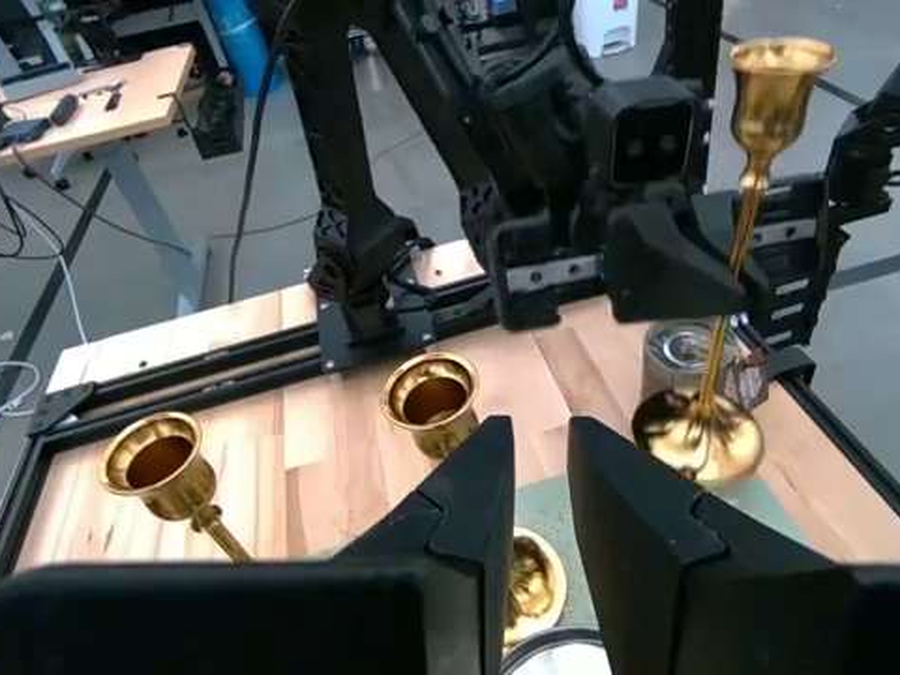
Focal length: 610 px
**Does the end effector have to travel left to line up with the gold candle stick holder at (156, 469)? Answer yes or no.**
yes

**How far does the camera sit from the gold candle stick holder at (156, 469)? Answer in a sentence.**
From the lens, the gold candle stick holder at (156, 469) is about 20.3 centimetres away.

**Which vertical way does the arm shift, in its camera's picture, to aim straight at the gold candle stick holder at (156, 469)? Answer in a sentence.**
To be aimed dead at the gold candle stick holder at (156, 469), I should move in my camera view down.

